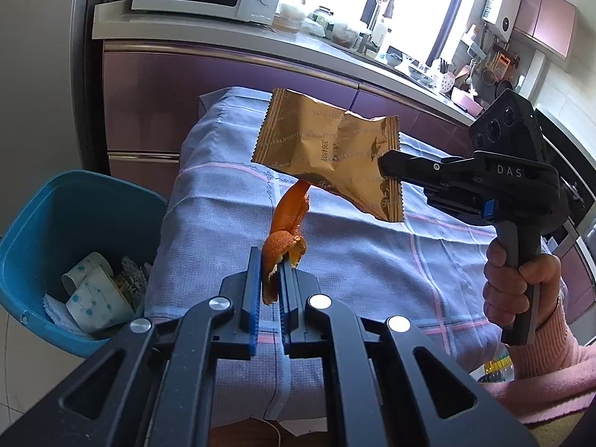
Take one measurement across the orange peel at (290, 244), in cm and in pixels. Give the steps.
True size ≈ 2.0 cm
Opposite edges: (267, 237), (306, 249)
Size in pixels = √((306 - 267)² + (249 - 237)²) = 41 px
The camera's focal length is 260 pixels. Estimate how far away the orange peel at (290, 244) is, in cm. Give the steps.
Distance from the camera = focal length · true size / size in pixels = 260 · 2.0 / 41 = 12.7 cm
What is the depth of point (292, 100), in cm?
20.5
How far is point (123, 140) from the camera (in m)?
0.632
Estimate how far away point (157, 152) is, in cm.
69.3
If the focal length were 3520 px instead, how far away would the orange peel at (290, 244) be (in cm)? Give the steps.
Distance from the camera = focal length · true size / size in pixels = 3520 · 2.0 / 41 = 171.7 cm
